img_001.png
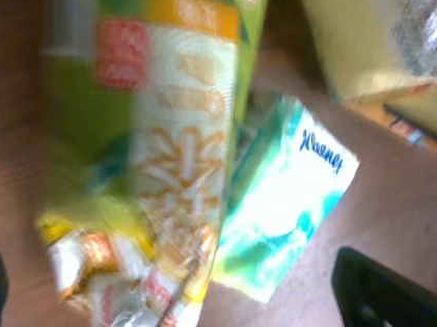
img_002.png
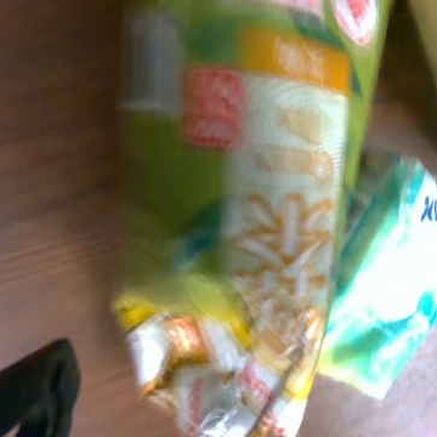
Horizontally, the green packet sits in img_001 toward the right.
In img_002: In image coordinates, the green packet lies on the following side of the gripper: right.
